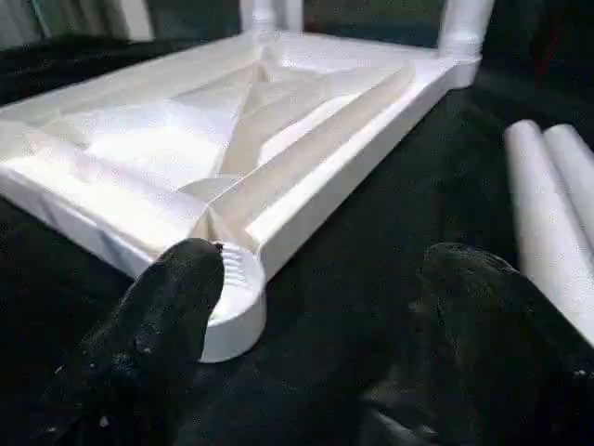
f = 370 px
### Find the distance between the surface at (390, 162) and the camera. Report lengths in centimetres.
Looks like 32.5cm.

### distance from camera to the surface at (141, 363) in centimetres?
About 6.2cm.

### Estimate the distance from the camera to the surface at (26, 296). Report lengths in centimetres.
Close to 19.8cm.

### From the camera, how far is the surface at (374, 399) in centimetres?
About 15.6cm from the camera.

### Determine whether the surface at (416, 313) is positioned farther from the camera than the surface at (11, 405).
yes

